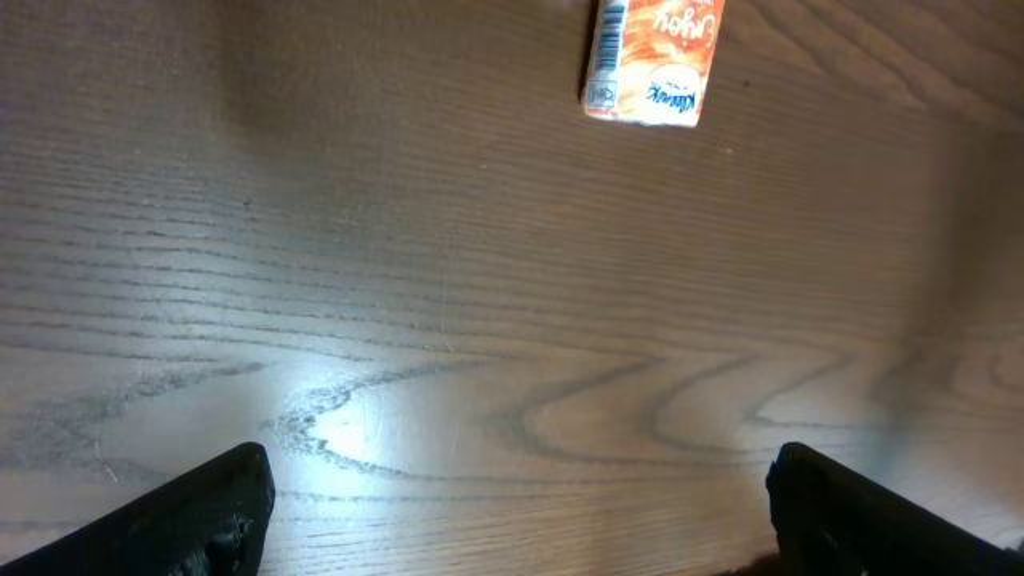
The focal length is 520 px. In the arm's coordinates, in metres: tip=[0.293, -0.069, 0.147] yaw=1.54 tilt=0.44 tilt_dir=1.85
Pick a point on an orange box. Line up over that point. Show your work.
Orange box: pixel (656, 34)
Going straight down, the gripper lands at: (368, 258)
Offset right in the picture ≈ 0.121 m
Offset up in the picture ≈ 0.097 m
Picture right, in the arm's axes = (cos(yaw), sin(yaw)) = (cos(1.54), sin(1.54)) = (0.031, 1.000)
Picture up, in the arm's axes = (-sin(yaw), cos(yaw)) = (-1.000, 0.031)
Move = offset right × picture right + offset up × picture up = 0.121 × (0.031, 1.000) + 0.097 × (-1.000, 0.031) = (-0.093, 0.124) m
Target = tip + move = (0.293, -0.069) + (-0.093, 0.124) = (0.200, 0.055) m
Distance to move = √((-0.093)² + 0.124²) = 0.155 m
Lined up already (within 0.02 m)? 0.155 ≥ 0.02, so no
